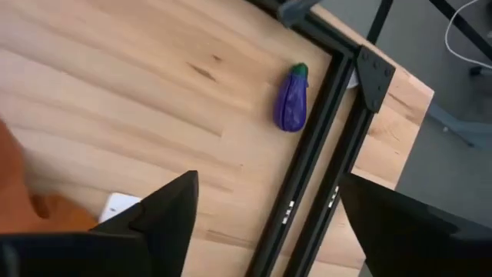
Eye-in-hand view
### To get to the purple eggplant in this view, which way must the orange cloth near (33, 214) slide, left or right?
Right

### What's the vertical direction in the image for the gripper to retreat from the orange cloth near (33, 214)?
Up

